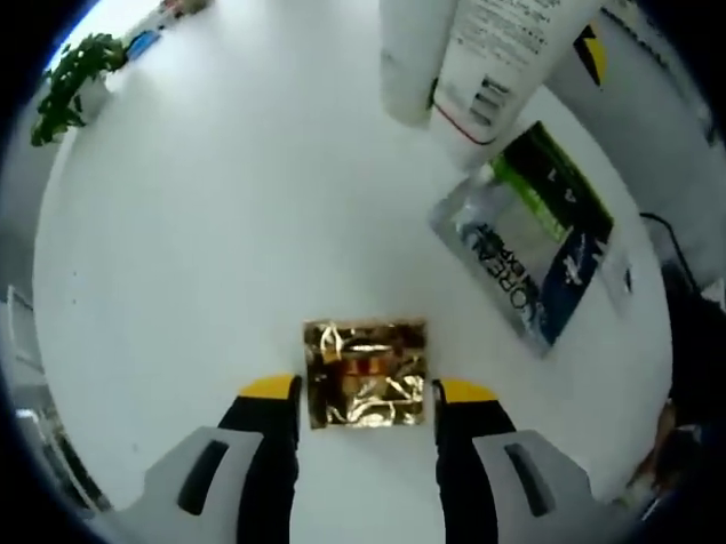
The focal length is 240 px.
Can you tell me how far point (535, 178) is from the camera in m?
0.133

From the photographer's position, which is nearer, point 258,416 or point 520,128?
point 258,416

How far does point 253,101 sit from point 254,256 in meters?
0.143

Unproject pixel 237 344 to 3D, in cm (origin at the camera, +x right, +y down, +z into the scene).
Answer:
(-7.5, 4.3, 12.7)

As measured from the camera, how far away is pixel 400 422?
117mm

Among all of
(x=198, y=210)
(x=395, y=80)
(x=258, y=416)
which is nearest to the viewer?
(x=258, y=416)

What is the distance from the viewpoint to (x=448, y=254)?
0.130 metres

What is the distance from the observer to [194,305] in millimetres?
131

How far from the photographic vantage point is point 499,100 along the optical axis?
74mm

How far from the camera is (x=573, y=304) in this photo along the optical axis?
0.119m

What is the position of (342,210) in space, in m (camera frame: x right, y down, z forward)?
(-0.012, -0.035, 0.136)

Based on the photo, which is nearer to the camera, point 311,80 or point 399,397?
point 399,397

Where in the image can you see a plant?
[71, 84]

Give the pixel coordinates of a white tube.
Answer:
[511, 55]

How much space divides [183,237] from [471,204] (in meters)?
0.196

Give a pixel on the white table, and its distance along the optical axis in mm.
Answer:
(202,249), 136 mm

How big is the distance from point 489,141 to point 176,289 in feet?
0.716

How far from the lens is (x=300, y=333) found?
12.7 cm

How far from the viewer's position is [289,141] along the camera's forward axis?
14.5cm

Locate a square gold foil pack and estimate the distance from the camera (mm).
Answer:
(365, 375), 122 mm

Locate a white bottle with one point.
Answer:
(414, 61)

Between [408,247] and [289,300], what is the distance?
0.072 metres
